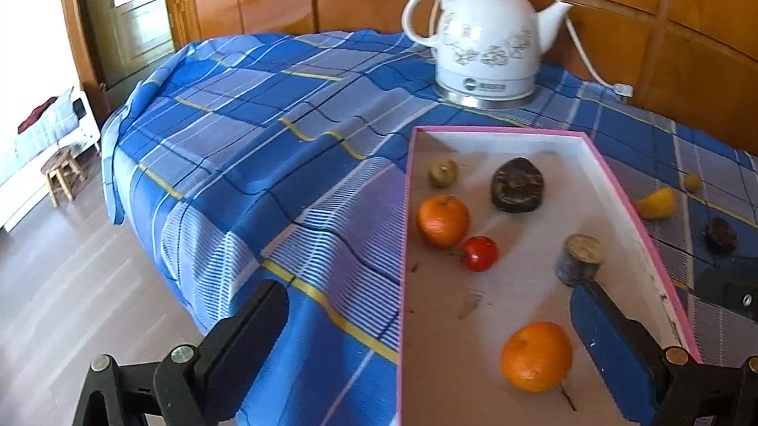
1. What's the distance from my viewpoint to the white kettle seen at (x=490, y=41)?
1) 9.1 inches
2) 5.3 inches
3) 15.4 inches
3)
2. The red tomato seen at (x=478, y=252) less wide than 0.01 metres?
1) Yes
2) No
2)
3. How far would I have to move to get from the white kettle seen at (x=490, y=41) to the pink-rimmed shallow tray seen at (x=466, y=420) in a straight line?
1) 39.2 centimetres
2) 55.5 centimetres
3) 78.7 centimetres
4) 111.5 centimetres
1)
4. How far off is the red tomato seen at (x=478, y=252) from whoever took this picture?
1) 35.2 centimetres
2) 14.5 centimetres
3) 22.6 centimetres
3)
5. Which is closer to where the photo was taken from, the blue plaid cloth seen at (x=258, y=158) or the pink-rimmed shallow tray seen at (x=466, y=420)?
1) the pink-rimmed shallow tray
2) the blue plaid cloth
1)
